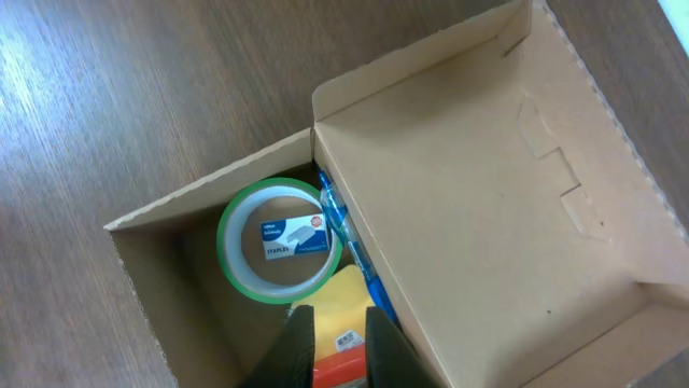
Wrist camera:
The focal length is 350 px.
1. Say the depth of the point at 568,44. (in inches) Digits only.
7.2
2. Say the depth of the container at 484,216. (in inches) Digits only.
8.3
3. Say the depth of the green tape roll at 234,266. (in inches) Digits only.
9.8
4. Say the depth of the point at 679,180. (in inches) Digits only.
12.9
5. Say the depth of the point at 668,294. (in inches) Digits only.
7.8
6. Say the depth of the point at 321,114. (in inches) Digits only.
8.1
